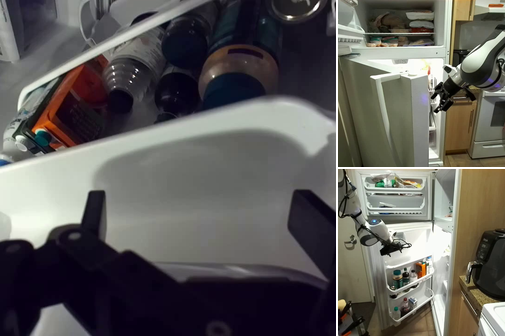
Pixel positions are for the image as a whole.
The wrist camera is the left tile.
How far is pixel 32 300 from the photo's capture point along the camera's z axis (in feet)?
0.36

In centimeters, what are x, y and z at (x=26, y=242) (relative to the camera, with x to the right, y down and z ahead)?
(-4.6, 2.4, 10.8)

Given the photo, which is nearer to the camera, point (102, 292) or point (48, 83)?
point (102, 292)

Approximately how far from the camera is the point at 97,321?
100 mm

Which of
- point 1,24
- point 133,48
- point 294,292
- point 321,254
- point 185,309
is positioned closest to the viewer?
point 185,309

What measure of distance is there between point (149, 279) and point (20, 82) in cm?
93.8

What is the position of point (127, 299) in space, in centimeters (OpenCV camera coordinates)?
(-1.0, 3.2, 8.4)

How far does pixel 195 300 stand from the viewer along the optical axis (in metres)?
0.08

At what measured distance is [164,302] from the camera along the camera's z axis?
0.261ft

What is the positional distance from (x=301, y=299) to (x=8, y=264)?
81 mm

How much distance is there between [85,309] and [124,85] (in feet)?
1.55

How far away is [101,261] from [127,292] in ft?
0.05

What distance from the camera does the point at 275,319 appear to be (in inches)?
3.37

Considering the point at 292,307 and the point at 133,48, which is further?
the point at 133,48

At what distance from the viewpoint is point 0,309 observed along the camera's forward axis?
79 millimetres

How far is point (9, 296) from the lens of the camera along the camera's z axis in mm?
84

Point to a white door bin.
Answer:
(217, 177)

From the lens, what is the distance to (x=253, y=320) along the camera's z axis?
8.5 cm
